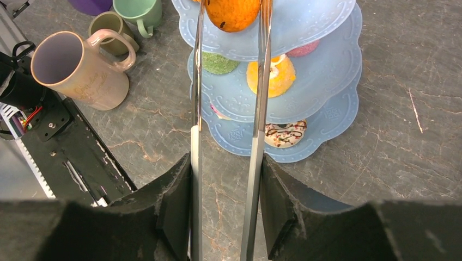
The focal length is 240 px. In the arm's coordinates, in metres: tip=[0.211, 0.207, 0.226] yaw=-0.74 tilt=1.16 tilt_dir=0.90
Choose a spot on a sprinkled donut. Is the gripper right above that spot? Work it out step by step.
Sprinkled donut: at (283, 134)
Where the gripper would land: (253, 179)
Gap right in the picture ≈ 0.045 m
Gap up in the picture ≈ 0.059 m
Picture right, in the arm's axes = (cos(yaw), sin(yaw)) = (cos(-0.74), sin(-0.74)) = (0.738, -0.674)
Picture up, in the arm's axes = (-sin(yaw), cos(yaw)) = (0.674, 0.738)
Move = gap right × picture right + gap up × picture up = 0.045 × (0.738, -0.674) + 0.059 × (0.674, 0.738) = (0.073, 0.013) m
Target = tip + move = (0.211, 0.207) + (0.073, 0.013) = (0.284, 0.220) m
Length of the move = √(0.073² + 0.013²) = 0.074 m
Lined up (within 0.02 m)? 0.074 ≥ 0.02, so no
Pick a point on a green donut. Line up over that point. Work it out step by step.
Green donut: at (217, 64)
Where the gripper would land: (253, 179)
Gap right in the picture ≈ -0.030 m
Gap up in the picture ≈ 0.125 m
Picture right, in the arm's axes = (cos(yaw), sin(yaw)) = (cos(-0.74), sin(-0.74)) = (0.738, -0.674)
Picture up, in the arm's axes = (-sin(yaw), cos(yaw)) = (0.674, 0.738)
Move = gap right × picture right + gap up × picture up = -0.030 × (0.738, -0.674) + 0.125 × (0.674, 0.738) = (0.062, 0.112) m
Target = tip + move = (0.211, 0.207) + (0.062, 0.112) = (0.273, 0.319) m
Length of the move = √(0.062² + 0.112²) = 0.128 m
Lined up before moving (within 0.02 m)? 0.128 ≥ 0.02, so no
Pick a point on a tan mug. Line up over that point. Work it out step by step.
Tan mug: at (66, 68)
Where the gripper would land: (253, 179)
Gap right in the picture ≈ -0.290 m
Gap up in the picture ≈ 0.175 m
Picture right, in the arm's axes = (cos(yaw), sin(yaw)) = (cos(-0.74), sin(-0.74)) = (0.738, -0.674)
Picture up, in the arm's axes = (-sin(yaw), cos(yaw)) = (0.674, 0.738)
Move = gap right × picture right + gap up × picture up = -0.290 × (0.738, -0.674) + 0.175 × (0.674, 0.738) = (-0.096, 0.325) m
Target = tip + move = (0.211, 0.207) + (-0.096, 0.325) = (0.115, 0.532) m
Length of the move = √((-0.096)² + 0.325²) = 0.339 m
Lined up before moving (within 0.02 m)? 0.339 ≥ 0.02, so no
